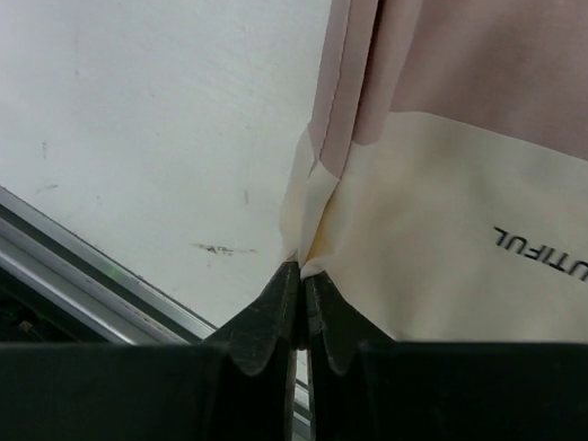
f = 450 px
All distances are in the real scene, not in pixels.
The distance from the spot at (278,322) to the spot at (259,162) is 8 centimeters.
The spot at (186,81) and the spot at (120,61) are 3 centimeters apart.
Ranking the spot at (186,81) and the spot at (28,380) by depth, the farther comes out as the spot at (186,81).
